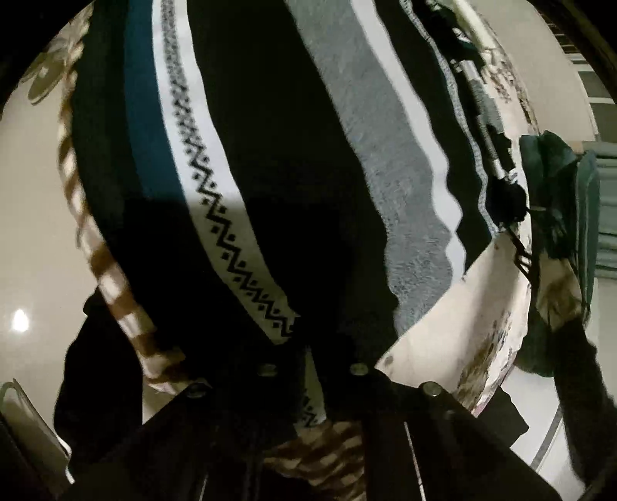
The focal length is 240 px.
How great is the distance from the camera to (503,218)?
0.819 ft
